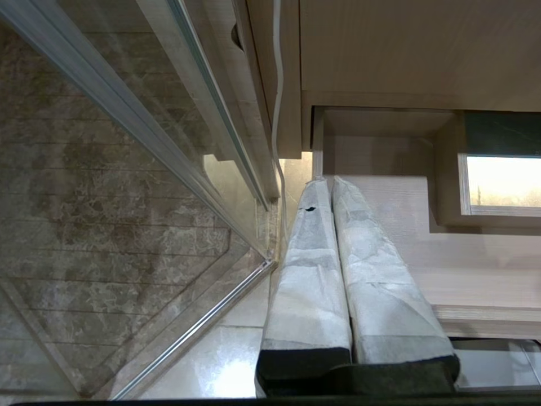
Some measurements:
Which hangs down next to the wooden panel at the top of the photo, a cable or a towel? Cable
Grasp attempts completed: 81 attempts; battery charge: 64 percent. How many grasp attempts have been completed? 81 attempts
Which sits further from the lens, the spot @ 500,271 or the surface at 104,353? surface at 104,353
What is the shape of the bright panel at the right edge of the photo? Roughly rectangular
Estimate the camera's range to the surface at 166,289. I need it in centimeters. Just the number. 80.2
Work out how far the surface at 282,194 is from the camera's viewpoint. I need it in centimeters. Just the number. 83.5
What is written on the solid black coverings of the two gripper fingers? The coverings are mostly white, with no visible writing.
